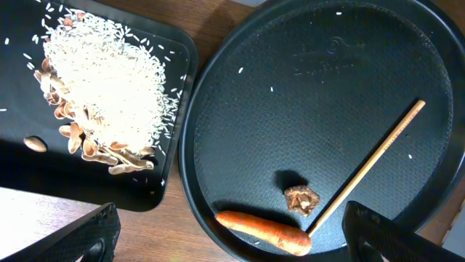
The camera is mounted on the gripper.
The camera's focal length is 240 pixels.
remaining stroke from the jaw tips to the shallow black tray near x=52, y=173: 14.3 centimeters
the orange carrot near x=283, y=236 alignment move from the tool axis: Right: 6.4 centimeters and down: 17.4 centimeters
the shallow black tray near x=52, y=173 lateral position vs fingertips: Left: 20.2 centimeters
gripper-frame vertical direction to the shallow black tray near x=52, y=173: Down
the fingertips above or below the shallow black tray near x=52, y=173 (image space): Below
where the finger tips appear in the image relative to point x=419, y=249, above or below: Above
